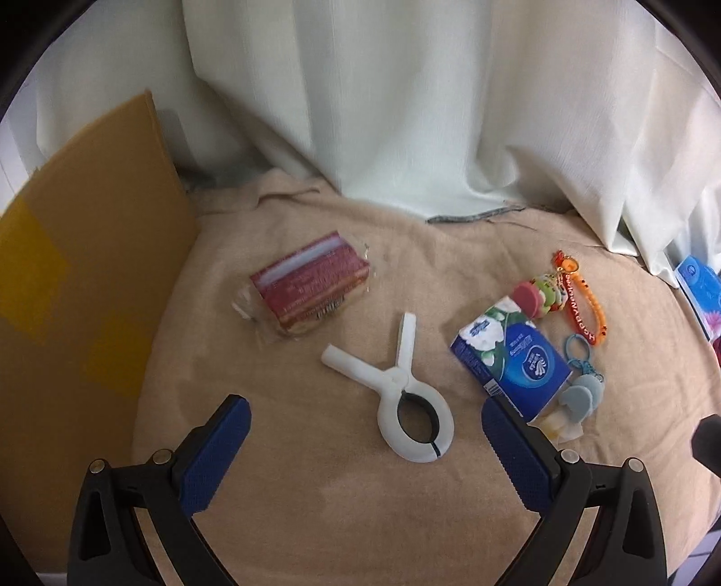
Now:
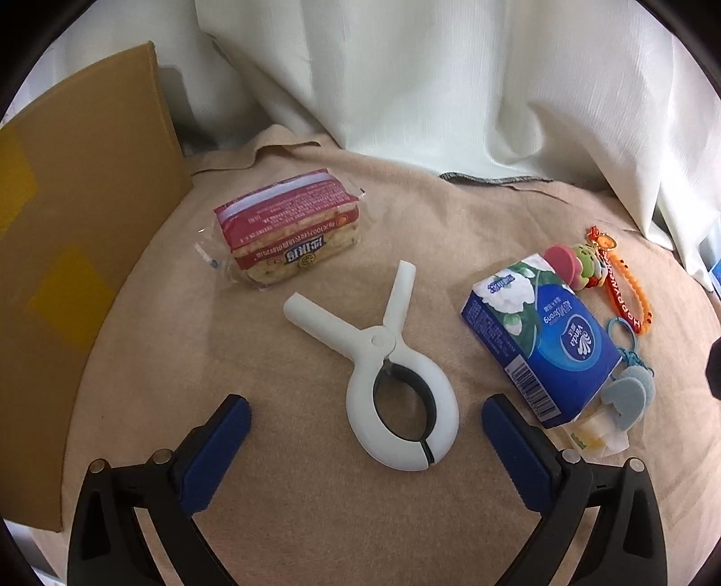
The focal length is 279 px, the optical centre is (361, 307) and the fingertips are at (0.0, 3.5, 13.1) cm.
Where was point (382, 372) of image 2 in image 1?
[400, 399]
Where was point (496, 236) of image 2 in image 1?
[476, 273]
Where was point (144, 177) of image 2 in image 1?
[161, 230]
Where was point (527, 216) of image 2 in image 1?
[501, 250]
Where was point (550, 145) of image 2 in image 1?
[523, 177]
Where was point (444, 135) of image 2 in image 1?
[428, 174]
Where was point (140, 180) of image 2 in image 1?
[157, 233]
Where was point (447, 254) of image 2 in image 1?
[437, 297]
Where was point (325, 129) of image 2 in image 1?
[322, 174]
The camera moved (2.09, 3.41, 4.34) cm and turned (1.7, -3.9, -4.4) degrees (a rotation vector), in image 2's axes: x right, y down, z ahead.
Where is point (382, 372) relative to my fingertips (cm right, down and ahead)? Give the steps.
Match in image 1: (400, 399)
Lens distortion: too large to triangulate
Depth by eye: about 11.1 cm
Right of the camera = (x - centre x) * depth / focal length = (382 - 361) * 11.1 / 279 = 0.8 cm
Down from the camera = (y - centre y) * depth / focal length = (372 - 307) * 11.1 / 279 = 2.6 cm
From the fingertips = (right, down, depth) - fingertips = (0.8, 2.6, 11.1) - (0.0, 3.5, 13.1) = (0.8, -0.9, -2.0) cm
Between the fingers? maybe
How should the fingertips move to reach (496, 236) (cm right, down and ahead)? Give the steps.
Match in image 1: (476, 273)
Lens distortion: too large to triangulate
Depth by eye: about 16.3 cm
Right of the camera: about 8.9 cm
Down from the camera: about -4.6 cm
From the fingertips = (right, down, depth) - fingertips = (8.9, -4.6, 16.3) - (0.0, 3.5, 13.1) = (8.9, -8.1, 3.2) cm
Between the fingers? no
